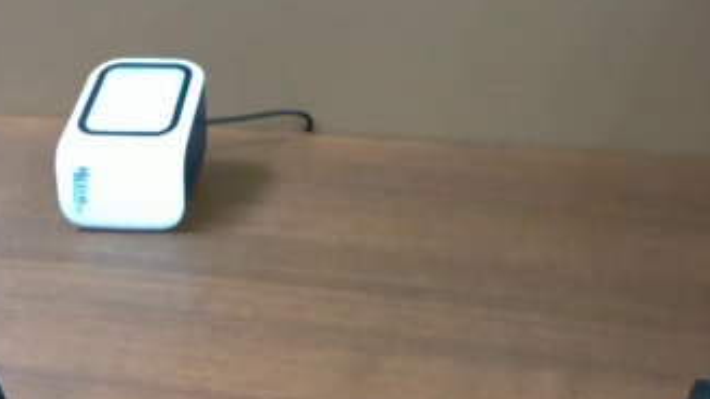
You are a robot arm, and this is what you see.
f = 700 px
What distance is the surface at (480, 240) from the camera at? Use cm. That's 49.5 cm.
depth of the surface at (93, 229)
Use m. Approximately 0.498 m.
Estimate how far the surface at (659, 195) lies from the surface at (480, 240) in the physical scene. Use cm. Somewhere around 17.1 cm.
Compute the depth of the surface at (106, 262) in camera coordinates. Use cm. It's roughly 46.3 cm from the lens.
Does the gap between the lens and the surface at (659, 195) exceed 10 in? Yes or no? yes
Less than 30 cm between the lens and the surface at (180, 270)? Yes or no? no
